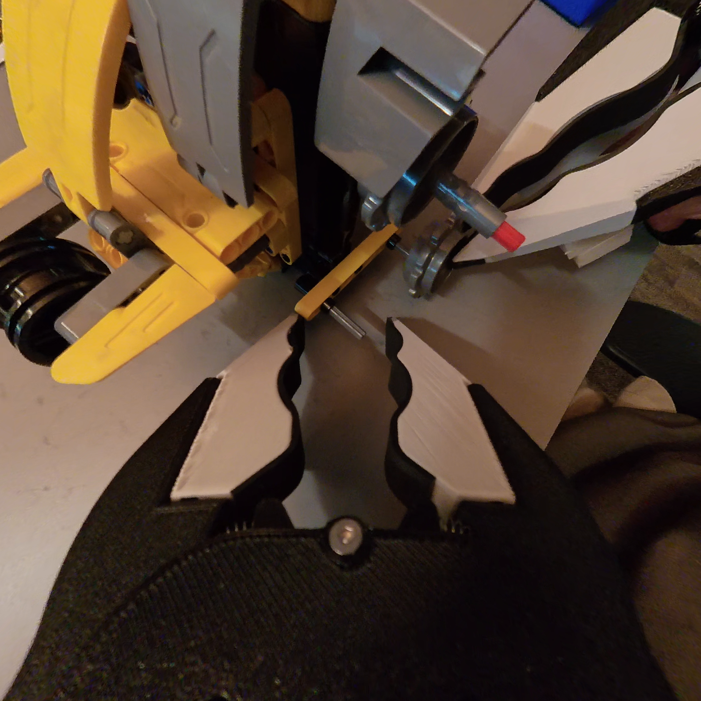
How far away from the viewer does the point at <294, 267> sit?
15.9 cm
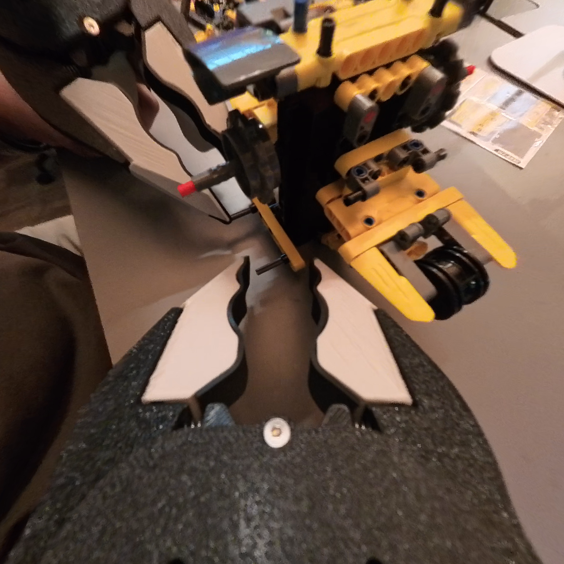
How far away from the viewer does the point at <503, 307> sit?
17.4 cm
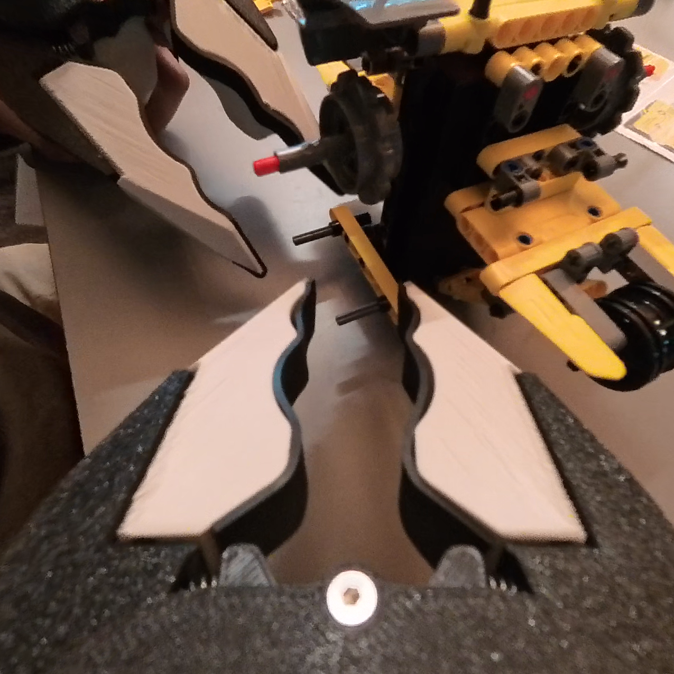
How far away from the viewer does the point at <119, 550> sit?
6.4 cm
